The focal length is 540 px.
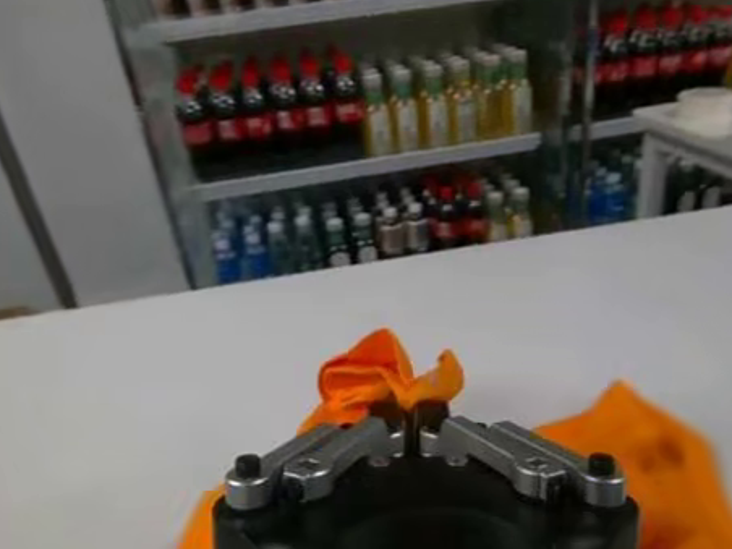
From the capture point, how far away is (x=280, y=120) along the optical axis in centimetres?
124.7

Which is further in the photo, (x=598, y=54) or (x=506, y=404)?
(x=598, y=54)

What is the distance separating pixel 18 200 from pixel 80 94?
0.43 meters

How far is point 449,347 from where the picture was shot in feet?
1.62

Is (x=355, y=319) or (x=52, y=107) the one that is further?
(x=52, y=107)

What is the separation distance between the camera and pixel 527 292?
55.9 cm

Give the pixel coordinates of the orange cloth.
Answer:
[383,374]

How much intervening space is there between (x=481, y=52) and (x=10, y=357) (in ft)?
3.88

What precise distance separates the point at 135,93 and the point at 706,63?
136.1 centimetres

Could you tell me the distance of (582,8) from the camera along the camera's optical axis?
3.648 feet

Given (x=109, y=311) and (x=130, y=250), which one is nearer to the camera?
(x=109, y=311)

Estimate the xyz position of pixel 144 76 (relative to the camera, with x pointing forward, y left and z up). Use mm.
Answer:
(1128, 464, 415)

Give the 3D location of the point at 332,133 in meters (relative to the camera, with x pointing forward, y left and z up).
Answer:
(1.290, 0.079, 0.338)

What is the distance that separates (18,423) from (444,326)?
1.302 feet

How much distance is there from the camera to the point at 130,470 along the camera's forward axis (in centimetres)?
40.8

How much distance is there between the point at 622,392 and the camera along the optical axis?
0.40 meters

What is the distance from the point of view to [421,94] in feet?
4.24

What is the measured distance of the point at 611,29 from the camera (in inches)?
50.83
